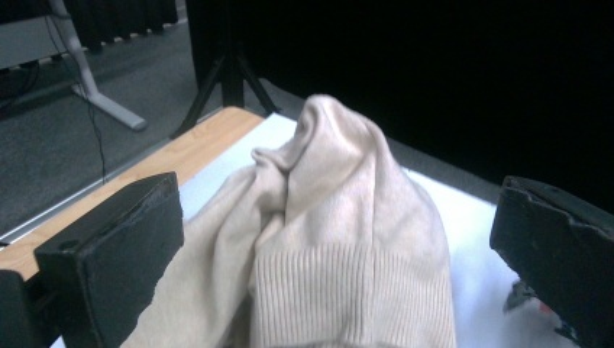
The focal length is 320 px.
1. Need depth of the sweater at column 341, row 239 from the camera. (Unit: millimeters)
221
